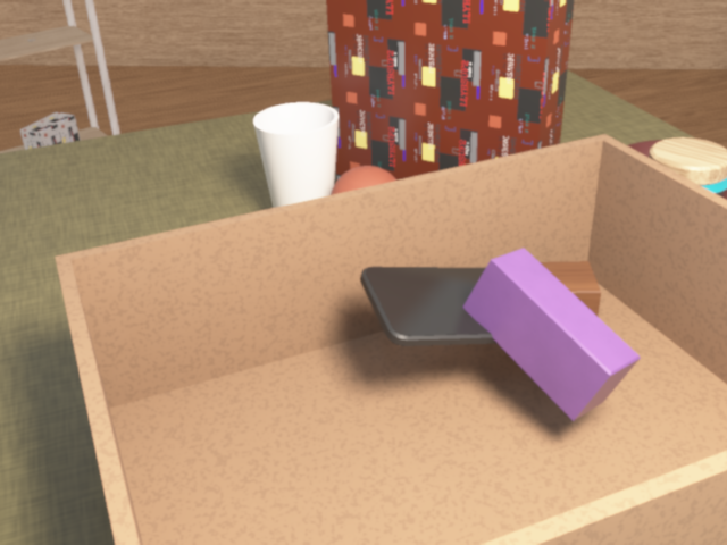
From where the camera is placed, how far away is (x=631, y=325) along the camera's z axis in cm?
61.0

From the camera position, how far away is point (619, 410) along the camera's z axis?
0.532 m

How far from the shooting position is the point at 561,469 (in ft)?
1.609

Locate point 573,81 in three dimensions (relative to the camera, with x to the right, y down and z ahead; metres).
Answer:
(0.272, -0.249, 1.071)

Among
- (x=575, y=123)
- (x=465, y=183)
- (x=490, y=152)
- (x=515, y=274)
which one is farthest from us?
(x=575, y=123)

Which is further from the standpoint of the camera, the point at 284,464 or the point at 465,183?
the point at 465,183

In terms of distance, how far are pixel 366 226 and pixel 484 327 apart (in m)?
0.111

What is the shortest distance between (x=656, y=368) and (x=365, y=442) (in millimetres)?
210

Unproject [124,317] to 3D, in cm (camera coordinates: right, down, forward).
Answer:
(-15.3, 2.9, 52.1)

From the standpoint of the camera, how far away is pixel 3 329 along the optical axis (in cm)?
63.7

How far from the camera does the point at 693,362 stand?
571 millimetres

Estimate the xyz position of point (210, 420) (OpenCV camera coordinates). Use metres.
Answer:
(-0.100, 0.097, 0.536)

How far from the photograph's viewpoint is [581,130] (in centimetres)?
93.3

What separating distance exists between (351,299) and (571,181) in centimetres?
18.9

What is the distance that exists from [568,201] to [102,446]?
1.326ft

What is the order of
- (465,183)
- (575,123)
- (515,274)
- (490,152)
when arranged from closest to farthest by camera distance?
(515,274), (465,183), (490,152), (575,123)

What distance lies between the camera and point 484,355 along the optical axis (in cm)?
58.5

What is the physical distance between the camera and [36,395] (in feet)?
1.864

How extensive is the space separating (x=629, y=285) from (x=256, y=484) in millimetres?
318

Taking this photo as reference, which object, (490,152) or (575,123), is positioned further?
(575,123)

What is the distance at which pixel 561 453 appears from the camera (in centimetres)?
50.1

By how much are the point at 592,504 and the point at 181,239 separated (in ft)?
0.986
